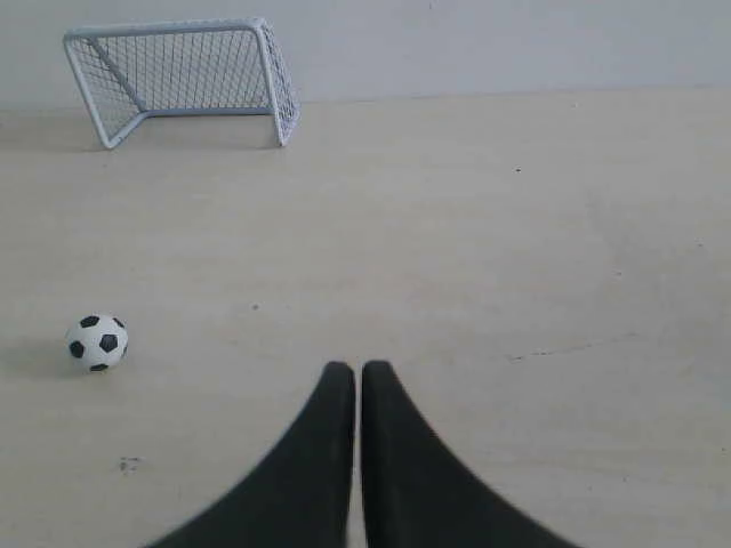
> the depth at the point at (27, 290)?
431 mm
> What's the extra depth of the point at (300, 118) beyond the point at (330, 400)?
570 mm
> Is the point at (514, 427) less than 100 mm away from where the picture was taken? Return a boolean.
False
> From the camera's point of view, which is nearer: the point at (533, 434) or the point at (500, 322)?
The point at (533, 434)
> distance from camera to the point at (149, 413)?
326 mm
